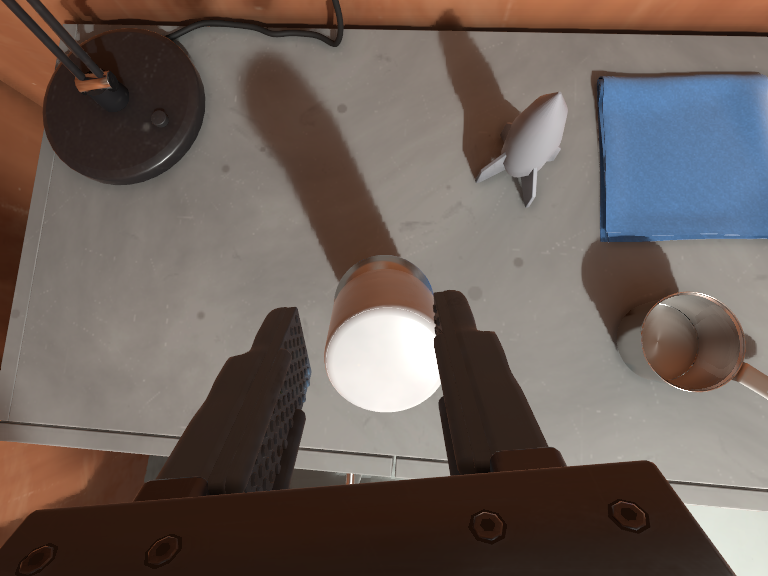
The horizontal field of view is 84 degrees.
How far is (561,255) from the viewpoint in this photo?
411 millimetres

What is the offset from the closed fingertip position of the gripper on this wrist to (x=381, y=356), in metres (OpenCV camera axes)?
(0.004, 0.018, 0.062)

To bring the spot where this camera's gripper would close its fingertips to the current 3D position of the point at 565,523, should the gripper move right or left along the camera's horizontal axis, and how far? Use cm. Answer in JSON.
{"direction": "right", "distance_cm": 2.8}

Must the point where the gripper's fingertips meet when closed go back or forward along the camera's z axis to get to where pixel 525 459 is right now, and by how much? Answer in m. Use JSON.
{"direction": "back", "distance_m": 0.078}

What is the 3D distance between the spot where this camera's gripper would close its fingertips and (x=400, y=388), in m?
0.079

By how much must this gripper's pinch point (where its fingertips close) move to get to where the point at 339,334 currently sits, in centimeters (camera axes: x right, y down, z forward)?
(-1.7, 0.6, 5.7)

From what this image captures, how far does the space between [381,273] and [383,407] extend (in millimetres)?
73

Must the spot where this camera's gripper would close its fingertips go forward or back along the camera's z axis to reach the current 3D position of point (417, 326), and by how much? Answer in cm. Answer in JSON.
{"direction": "forward", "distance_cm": 5.6}

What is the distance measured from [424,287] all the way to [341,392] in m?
0.076

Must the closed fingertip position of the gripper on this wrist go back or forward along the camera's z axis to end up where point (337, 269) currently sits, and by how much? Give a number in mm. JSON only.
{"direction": "forward", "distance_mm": 270}

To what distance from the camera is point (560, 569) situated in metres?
0.050

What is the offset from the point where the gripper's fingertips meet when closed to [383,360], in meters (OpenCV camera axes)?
(0.005, 0.020, 0.063)

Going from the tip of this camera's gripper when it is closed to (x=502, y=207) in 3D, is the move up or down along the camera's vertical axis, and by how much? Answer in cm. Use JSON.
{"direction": "up", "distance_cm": 9.5}

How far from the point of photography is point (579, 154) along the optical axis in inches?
16.64

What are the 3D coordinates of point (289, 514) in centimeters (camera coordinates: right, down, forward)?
(-1.3, 3.2, 6.1)

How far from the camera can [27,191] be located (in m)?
0.680

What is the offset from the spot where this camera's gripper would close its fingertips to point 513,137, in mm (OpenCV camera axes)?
(109, -138, 194)

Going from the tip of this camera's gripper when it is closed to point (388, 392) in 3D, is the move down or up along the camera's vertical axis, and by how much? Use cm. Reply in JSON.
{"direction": "down", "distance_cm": 3.8}

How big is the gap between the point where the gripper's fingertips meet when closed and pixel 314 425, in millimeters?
283

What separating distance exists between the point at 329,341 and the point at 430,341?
0.050 meters
